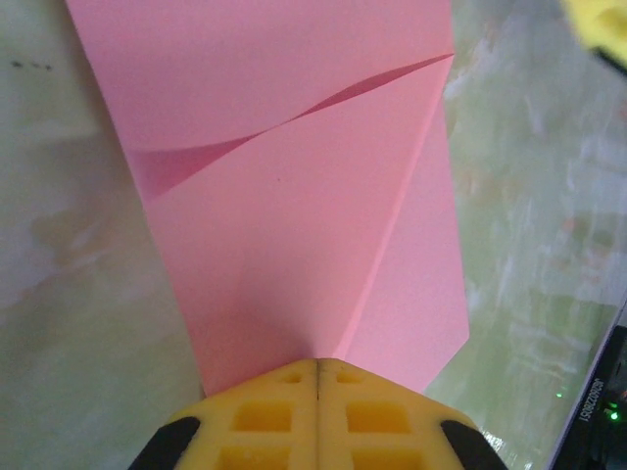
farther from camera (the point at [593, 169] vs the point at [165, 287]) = point at [593, 169]
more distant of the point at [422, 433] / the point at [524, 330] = point at [524, 330]
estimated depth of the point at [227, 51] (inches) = 2.8
